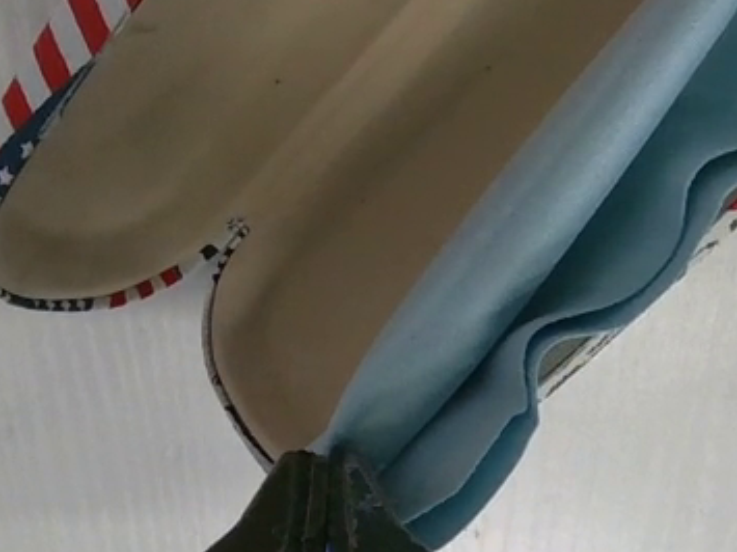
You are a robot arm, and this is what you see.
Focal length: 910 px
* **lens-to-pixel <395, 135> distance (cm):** 16.3
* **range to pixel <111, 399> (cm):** 18.7
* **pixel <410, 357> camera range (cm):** 13.4
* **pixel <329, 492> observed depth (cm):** 11.6
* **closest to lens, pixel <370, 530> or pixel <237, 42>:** pixel <370, 530>
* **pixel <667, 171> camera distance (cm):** 13.6
